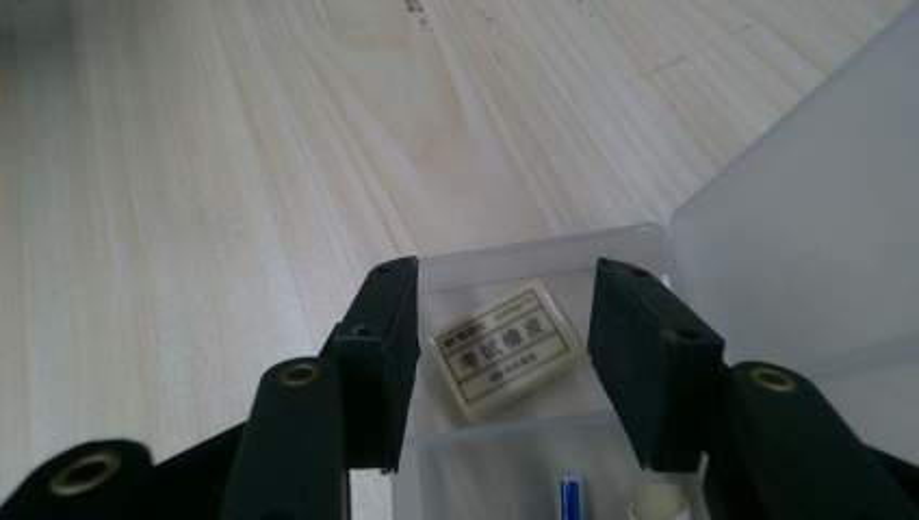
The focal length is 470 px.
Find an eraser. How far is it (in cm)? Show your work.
Position in the image: (506, 349)
Edge pixels: (448, 380), (562, 318)
Size in pixels = sqrt((562 - 448)**2 + (380 - 318)**2) = 130 px
Actual size ~ 3.1 cm
Distance from the camera = focal length * actual size / size in pixels = 470 * 3.1 / 130 = 11.2 cm
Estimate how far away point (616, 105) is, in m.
0.156
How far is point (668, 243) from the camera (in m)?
0.135
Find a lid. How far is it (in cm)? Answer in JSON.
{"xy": [781, 204], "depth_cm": 8.6}
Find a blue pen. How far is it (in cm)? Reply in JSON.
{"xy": [568, 492], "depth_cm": 10.4}
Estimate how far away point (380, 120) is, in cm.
16.4
